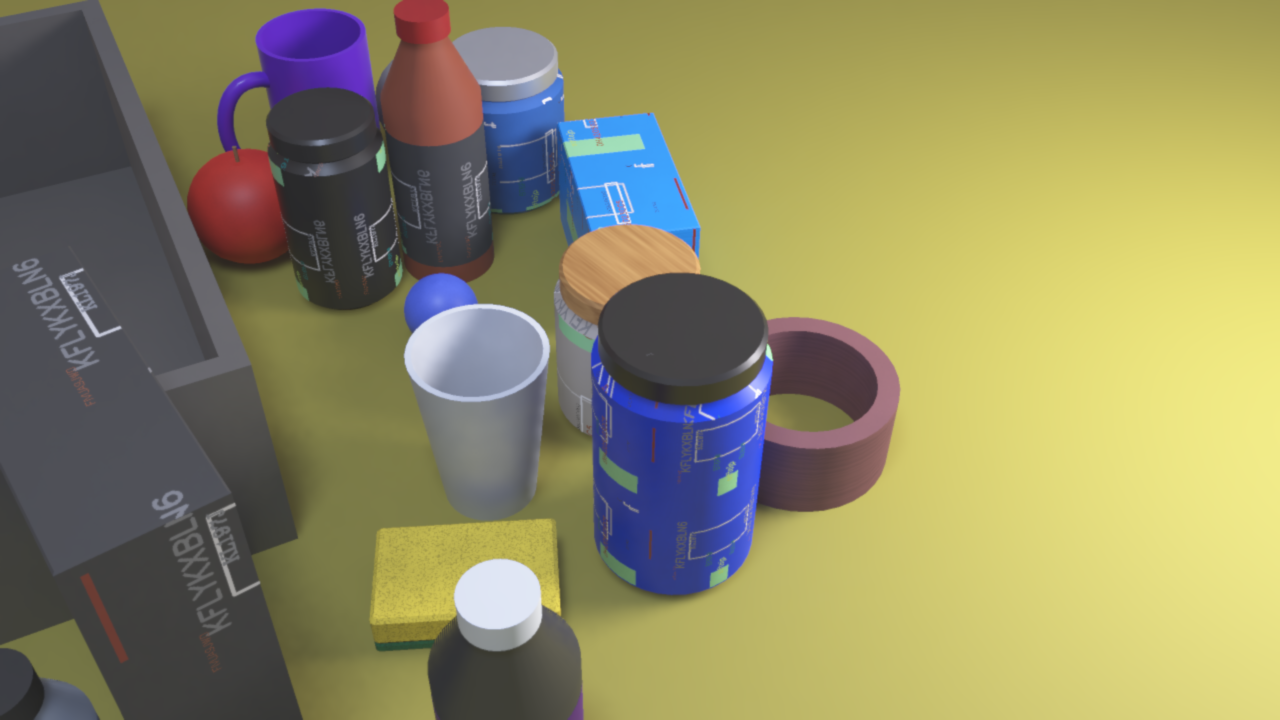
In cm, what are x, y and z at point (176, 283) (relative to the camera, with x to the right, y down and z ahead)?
(-28.1, -4.6, 75.9)

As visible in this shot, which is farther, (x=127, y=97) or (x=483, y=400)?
(x=127, y=97)

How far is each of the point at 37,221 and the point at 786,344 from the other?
497mm

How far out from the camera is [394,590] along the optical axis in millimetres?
578

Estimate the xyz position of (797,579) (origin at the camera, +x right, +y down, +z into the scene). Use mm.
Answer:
(78, 108, 615)

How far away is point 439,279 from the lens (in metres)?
0.71

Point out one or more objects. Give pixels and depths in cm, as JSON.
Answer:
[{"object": "bottle", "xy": [436, 148], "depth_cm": 70.8}]

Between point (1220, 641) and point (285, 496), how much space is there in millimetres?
453

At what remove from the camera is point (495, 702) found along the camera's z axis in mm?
443

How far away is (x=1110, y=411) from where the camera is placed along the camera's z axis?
27.72 inches

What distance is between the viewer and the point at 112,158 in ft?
2.80

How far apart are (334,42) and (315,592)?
1.274 ft

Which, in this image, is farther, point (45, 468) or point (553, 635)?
point (553, 635)

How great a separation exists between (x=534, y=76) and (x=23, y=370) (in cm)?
41.6

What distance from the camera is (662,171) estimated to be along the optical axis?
0.74 metres

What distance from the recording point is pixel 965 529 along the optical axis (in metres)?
0.64

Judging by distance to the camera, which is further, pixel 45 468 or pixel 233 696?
pixel 233 696

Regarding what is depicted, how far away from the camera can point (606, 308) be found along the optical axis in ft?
1.78
